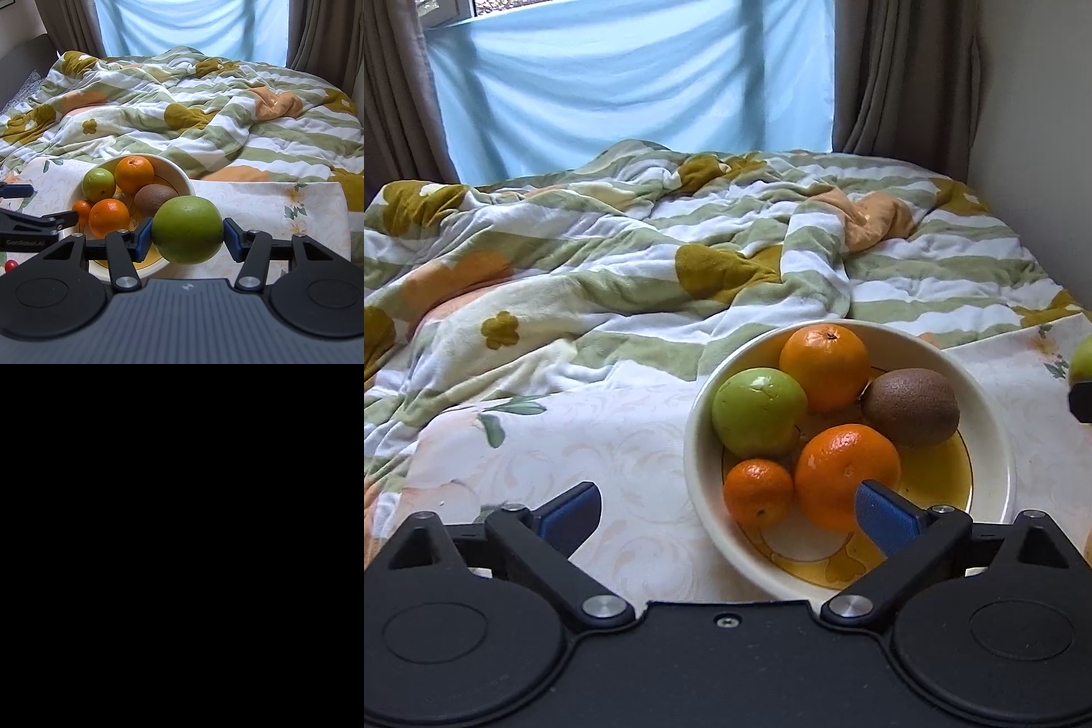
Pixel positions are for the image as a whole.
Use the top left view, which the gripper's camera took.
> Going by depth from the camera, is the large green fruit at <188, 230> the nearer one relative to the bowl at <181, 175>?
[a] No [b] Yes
[b]
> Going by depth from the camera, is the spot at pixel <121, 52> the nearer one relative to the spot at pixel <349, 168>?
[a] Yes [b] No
[b]
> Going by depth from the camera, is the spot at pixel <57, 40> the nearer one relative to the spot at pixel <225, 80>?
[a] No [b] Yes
[a]
